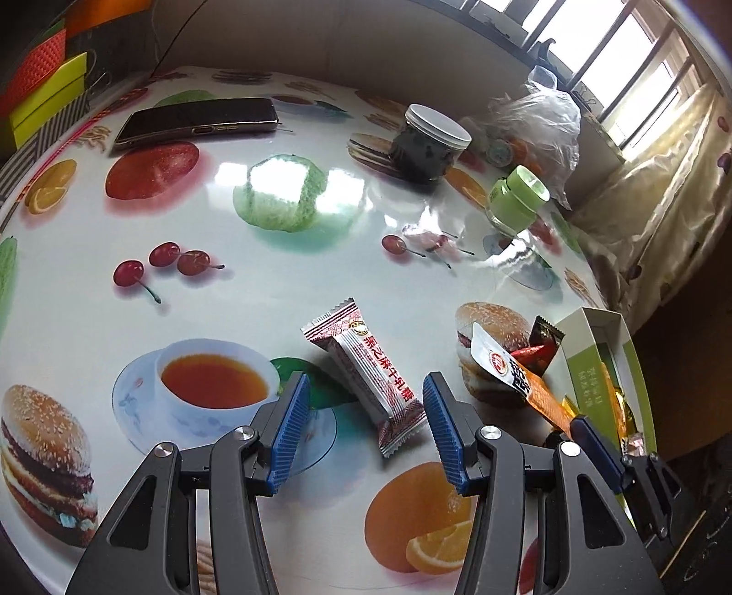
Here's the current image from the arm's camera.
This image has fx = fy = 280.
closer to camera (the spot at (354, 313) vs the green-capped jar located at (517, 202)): the spot at (354, 313)
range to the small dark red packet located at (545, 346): 16.9cm
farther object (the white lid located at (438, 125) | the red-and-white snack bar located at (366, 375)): the white lid
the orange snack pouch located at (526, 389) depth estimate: 13.3cm
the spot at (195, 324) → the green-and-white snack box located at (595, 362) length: 29.3cm
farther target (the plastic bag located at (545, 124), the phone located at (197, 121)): the plastic bag
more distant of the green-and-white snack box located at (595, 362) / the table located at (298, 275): the green-and-white snack box
